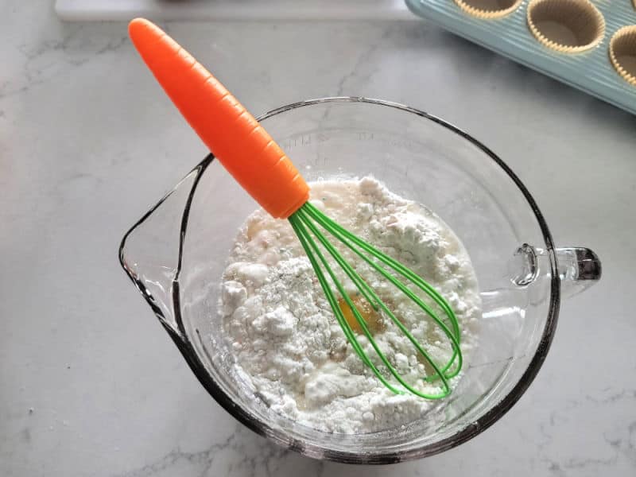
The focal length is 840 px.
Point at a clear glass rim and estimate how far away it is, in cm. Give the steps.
Pixel: (319, 449)
Opposite edges: (148, 303), (555, 325)
Size in pixels = √((555 − 148)² + (325 − 303)²) = 408 px
Physical size ≈ 20.3 cm
Distance from the camera = focal length × physical size / size in pixels = 840 × 20.3 / 408 = 41.8 cm
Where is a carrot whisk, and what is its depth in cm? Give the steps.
Pixel: (297, 209)
Opposite edges: (132, 21), (450, 390)
Size in pixels = √((450 − 132)² + (390 − 21)²) = 487 px
Physical size ≈ 24.1 cm
Distance from the camera = focal length × physical size / size in pixels = 840 × 24.1 / 487 = 41.6 cm
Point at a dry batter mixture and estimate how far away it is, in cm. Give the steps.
Pixel: (310, 327)
Opposite edges: (248, 378), (451, 232)
Size in pixels = √((451 − 248)² + (378 − 232)²) = 250 px
Physical size ≈ 14.3 cm
Distance from the camera = focal length × physical size / size in pixels = 840 × 14.3 / 250 = 48.0 cm
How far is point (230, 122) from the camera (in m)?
0.41
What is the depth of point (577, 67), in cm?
58.2
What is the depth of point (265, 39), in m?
0.63
